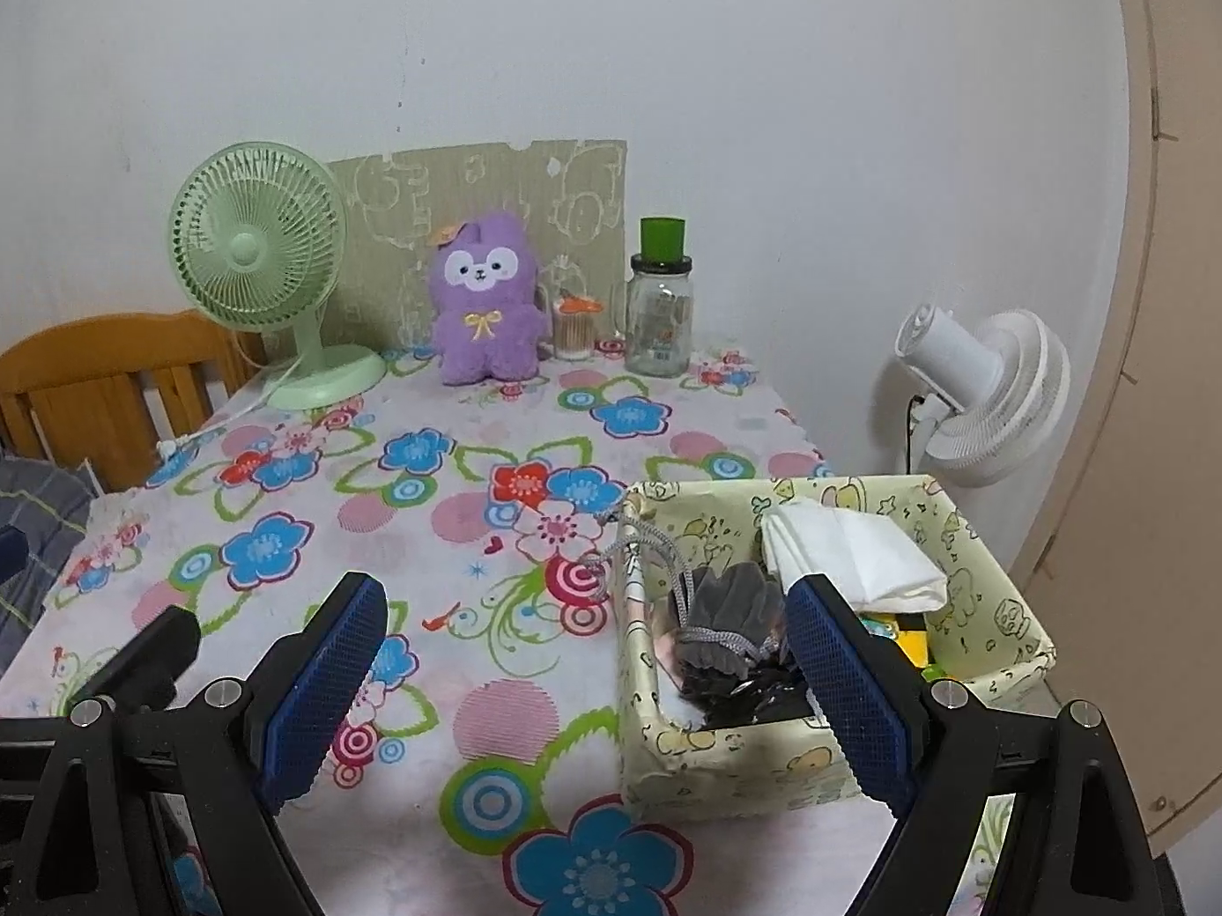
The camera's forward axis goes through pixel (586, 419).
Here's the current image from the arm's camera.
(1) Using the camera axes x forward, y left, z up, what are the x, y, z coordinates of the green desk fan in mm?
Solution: (448, 330, 219)
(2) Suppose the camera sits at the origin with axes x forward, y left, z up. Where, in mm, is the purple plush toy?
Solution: (617, 111, 122)
